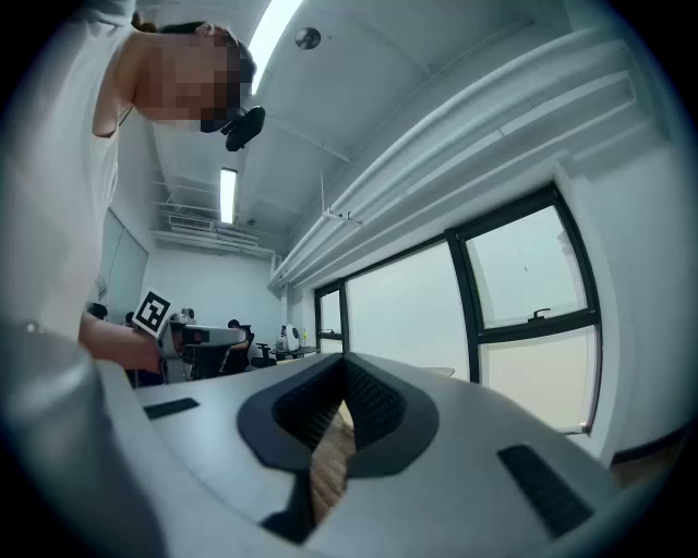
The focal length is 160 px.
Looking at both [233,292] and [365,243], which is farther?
[233,292]

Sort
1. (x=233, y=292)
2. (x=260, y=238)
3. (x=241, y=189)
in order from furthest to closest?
1. (x=260, y=238)
2. (x=233, y=292)
3. (x=241, y=189)

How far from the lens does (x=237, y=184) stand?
2.28 metres

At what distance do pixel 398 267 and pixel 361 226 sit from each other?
65.5 centimetres

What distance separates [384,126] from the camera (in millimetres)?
1510

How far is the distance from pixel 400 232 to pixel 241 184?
2748mm

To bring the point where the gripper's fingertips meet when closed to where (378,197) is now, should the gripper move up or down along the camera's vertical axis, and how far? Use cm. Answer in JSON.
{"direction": "up", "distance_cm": 64.5}

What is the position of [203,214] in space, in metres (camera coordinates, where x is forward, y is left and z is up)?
(2.759, 3.118, 1.274)

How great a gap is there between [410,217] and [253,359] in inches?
134.05

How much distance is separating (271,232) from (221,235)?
3.865ft

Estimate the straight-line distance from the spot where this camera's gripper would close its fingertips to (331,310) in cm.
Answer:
291.0

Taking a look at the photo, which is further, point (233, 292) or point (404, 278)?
point (233, 292)

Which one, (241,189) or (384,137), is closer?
(384,137)

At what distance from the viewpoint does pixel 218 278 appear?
10.353ft

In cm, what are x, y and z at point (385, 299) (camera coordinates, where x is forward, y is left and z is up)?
(192.3, -47.4, -32.4)

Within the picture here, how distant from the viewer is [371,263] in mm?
2021

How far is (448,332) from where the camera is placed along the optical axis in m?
1.26

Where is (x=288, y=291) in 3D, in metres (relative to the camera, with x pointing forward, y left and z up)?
(3.726, 1.376, -0.453)

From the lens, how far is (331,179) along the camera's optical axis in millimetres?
2480

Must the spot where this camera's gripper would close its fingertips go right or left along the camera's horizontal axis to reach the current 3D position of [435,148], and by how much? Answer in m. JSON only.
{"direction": "right", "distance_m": 0.560}

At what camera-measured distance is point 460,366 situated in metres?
1.10

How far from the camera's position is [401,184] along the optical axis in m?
1.07

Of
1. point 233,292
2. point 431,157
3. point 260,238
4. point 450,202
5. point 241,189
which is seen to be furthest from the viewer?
point 260,238

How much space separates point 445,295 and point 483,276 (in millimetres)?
373

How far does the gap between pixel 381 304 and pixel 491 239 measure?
53.38 inches

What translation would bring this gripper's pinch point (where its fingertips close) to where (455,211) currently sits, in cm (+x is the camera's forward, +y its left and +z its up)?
(91.9, -80.7, 49.8)

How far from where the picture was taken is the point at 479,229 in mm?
1056
